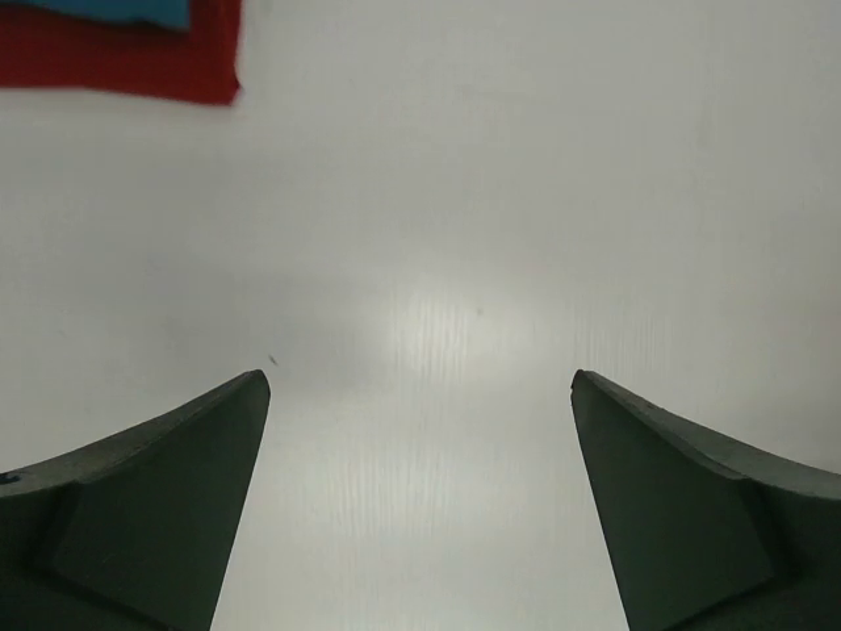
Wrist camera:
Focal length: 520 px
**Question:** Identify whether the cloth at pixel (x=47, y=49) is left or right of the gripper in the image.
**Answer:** left

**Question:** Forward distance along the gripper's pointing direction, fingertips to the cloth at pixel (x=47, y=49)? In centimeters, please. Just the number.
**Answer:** 18.1

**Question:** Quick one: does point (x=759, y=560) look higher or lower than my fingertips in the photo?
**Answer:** lower

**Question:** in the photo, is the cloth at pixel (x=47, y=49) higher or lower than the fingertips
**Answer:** higher

